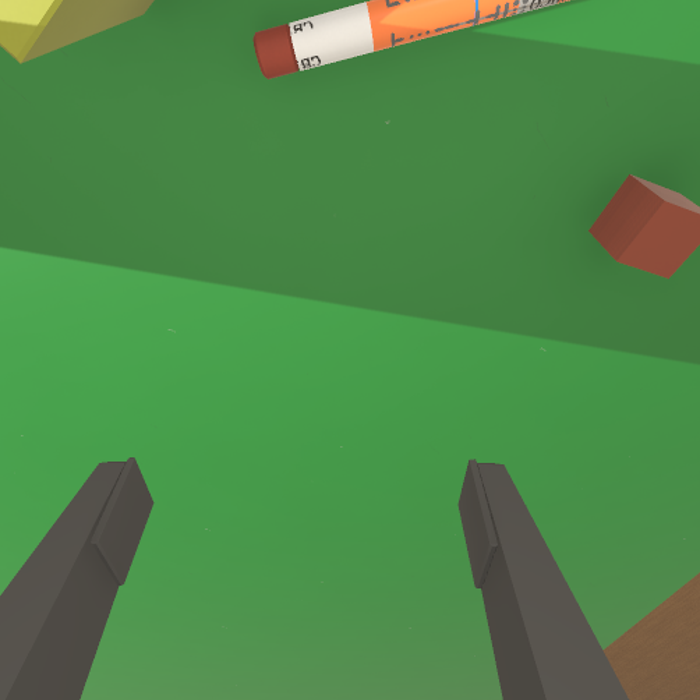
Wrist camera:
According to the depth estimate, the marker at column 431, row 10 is 14.1 cm from the camera.
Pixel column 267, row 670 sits 55.8 cm from the camera.
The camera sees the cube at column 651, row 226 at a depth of 17.6 cm.
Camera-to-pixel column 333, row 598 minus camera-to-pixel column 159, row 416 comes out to 16.8 cm.
